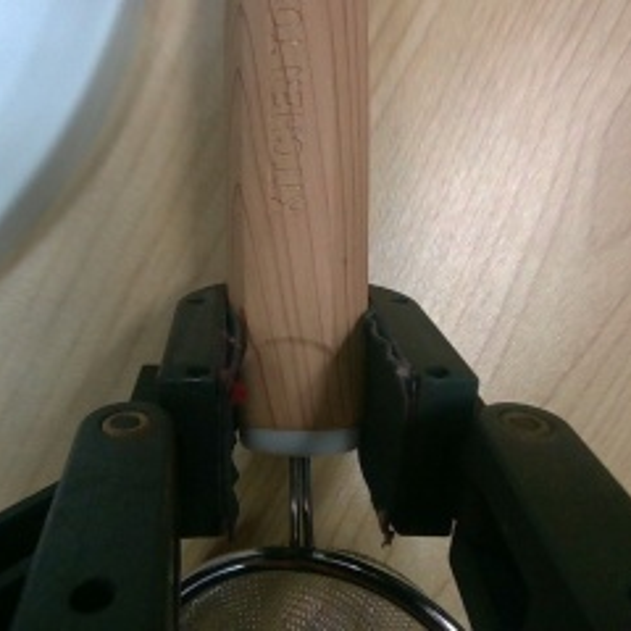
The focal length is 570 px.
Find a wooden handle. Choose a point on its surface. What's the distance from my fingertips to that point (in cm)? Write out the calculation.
Where the fingertips would meet: at (290, 326), depth ≈ 11.2 cm
Wooden handle: at (295, 38), depth ≈ 8.3 cm
Ahead = object depth - fingertip depth = 8.3 - 11.2 = -2.9 cm
Right of the fingertips ≈ -0.2 cm
Down from the fingertips ≈ -4.2 cm
Distance = √(ahead² + right² + down²) = √((-2.9)² + (-0.2)² + (-4.2)²) = 5.1 cm
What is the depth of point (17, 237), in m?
0.12
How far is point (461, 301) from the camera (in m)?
0.12
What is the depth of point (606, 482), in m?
0.06
